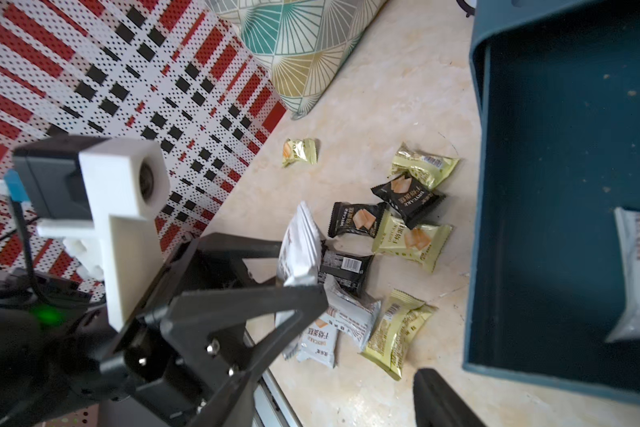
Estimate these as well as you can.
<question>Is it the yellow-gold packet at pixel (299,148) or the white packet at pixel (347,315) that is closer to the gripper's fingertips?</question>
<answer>The white packet.</answer>
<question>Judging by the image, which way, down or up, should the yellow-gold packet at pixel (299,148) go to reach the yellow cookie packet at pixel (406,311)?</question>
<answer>Down.</answer>
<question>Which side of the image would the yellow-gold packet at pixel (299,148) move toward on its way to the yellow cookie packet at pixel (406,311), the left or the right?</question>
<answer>Right.</answer>
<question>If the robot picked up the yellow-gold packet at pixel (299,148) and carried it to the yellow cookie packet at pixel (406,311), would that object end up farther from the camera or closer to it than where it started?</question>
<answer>Closer.</answer>
